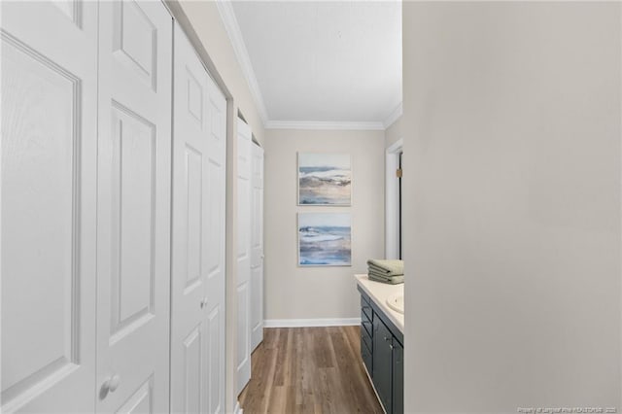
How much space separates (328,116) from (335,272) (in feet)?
6.25

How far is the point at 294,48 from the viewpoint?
2.31m

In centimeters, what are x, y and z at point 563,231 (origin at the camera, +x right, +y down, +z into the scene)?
(33, 3, 44)

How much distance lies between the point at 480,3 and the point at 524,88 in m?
0.23

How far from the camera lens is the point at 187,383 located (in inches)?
55.5

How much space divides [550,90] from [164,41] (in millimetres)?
1161

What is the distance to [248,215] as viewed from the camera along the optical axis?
9.07 feet

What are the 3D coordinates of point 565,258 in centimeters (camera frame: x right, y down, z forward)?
(33, 7, 44)

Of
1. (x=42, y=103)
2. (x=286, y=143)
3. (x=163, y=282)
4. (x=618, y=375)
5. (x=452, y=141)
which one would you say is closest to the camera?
(x=618, y=375)

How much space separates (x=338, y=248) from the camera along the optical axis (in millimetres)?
4145

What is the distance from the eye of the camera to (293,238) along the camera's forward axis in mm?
4133

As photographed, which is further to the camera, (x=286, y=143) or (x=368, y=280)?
(x=286, y=143)

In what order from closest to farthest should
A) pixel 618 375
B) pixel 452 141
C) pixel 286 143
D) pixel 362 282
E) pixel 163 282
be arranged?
pixel 618 375, pixel 452 141, pixel 163 282, pixel 362 282, pixel 286 143

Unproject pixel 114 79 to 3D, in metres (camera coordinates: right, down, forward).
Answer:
(-0.49, -0.32, 0.83)

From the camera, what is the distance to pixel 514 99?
539 millimetres

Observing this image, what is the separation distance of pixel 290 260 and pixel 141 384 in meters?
3.15

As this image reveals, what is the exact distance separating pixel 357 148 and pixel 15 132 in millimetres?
3842

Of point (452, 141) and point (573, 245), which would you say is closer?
point (573, 245)

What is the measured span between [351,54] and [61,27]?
81.5 inches

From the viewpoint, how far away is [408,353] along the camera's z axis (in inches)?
41.8

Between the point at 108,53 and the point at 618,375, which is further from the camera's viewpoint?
the point at 108,53

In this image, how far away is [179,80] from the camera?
1.28 m

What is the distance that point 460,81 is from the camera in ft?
2.34
